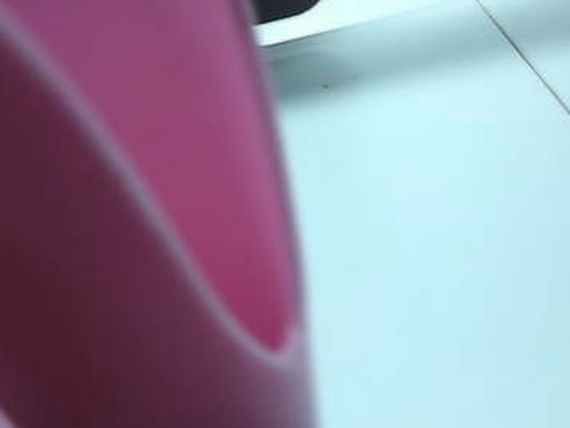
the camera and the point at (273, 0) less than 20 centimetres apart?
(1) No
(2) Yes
(1) No
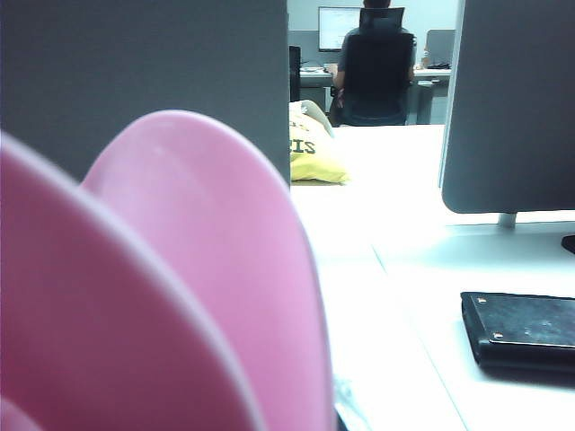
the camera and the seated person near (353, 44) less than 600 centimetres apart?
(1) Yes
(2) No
(1) Yes
